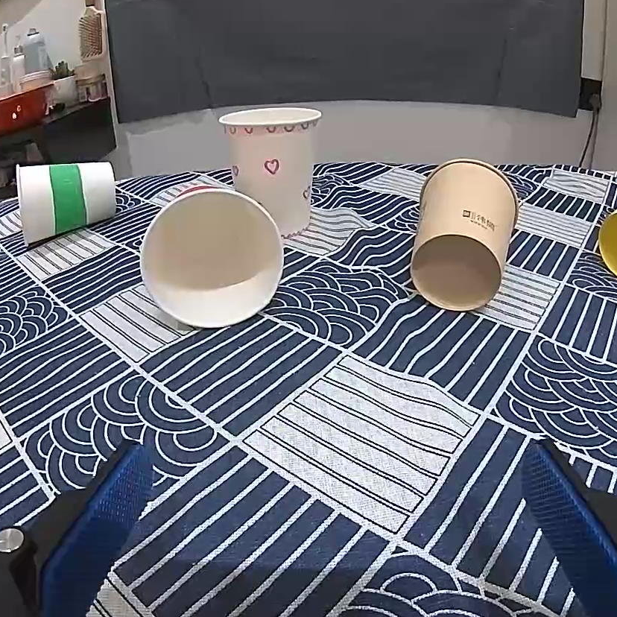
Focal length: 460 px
I'd like to know the width of the brown cup located at (463, 236). Measure in mm. No need to be exact. approximately 54 mm
How far apart, point to point, are the green-banded cup located at (67, 200) and the tabletop located at (336, 396) (mm)? No need to be exact. approximately 296 mm
Which is closer: the green-banded cup located at (67, 200), the brown cup located at (463, 236)? the brown cup
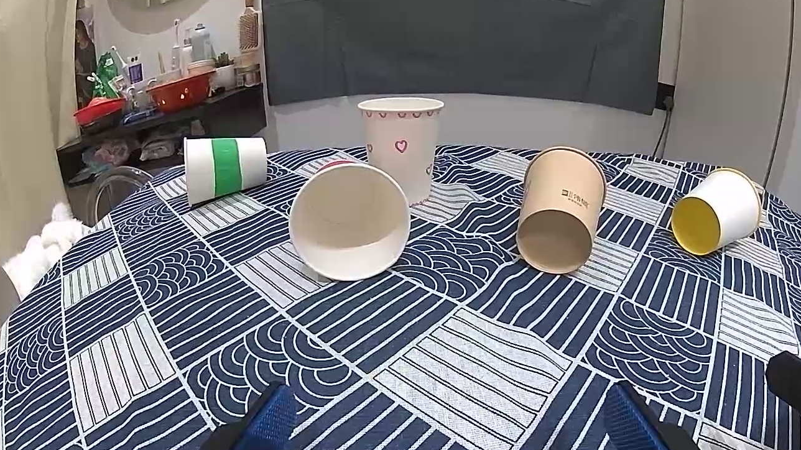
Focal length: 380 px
How far apart, point to point, are the brown cup located at (561, 208) and the cluttered shelf located at (157, 102) (mm)? No need to be exact. approximately 896 mm
Which is closer: the dark cloth-covered panel located at (461, 3), the green-banded cup located at (225, 170)? the green-banded cup
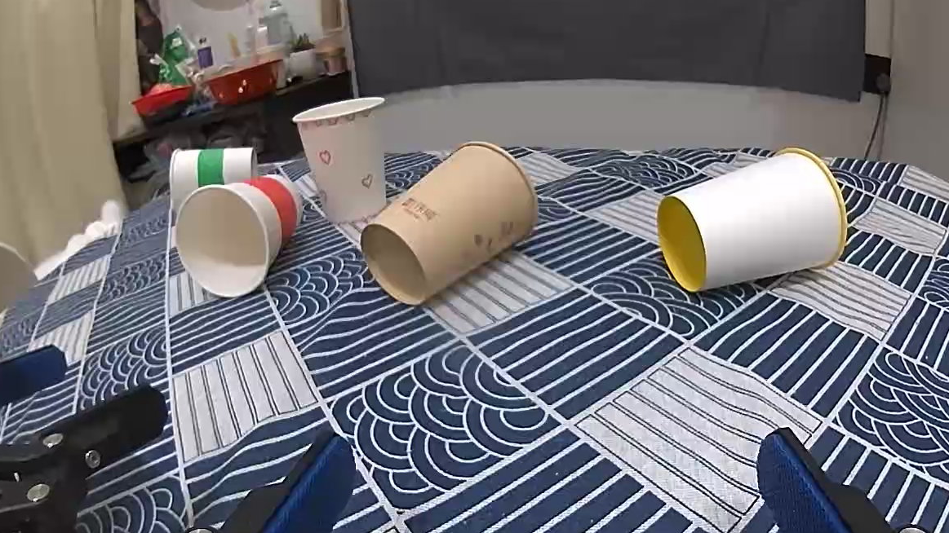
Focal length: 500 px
How far apart, point to point, are the green-banded cup located at (212, 168) and the brown cup located at (449, 229) (mm)? No need to be exact. approximately 339 mm
Which is closer: the brown cup located at (449, 229), the green-banded cup located at (212, 168)? the brown cup
